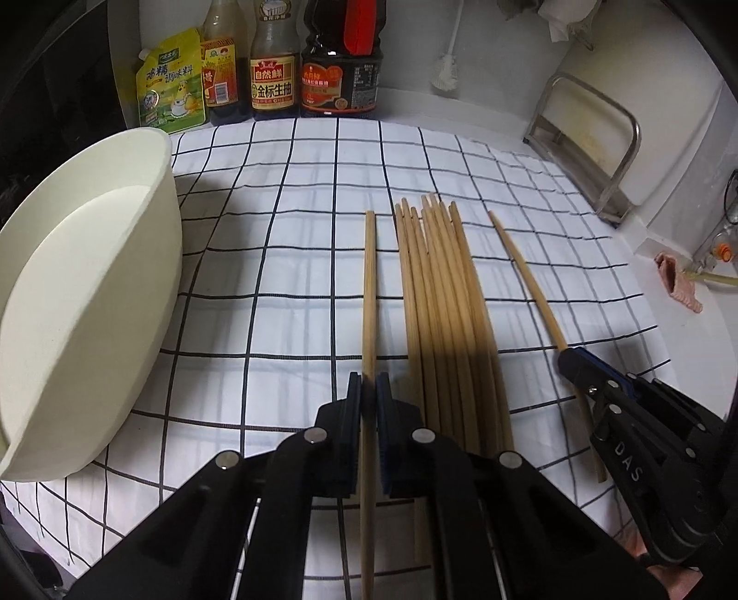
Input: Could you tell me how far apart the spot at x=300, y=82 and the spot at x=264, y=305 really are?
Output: 316 millimeters
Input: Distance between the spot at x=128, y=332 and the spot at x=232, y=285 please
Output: 81 millimeters
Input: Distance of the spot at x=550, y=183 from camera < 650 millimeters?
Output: yes
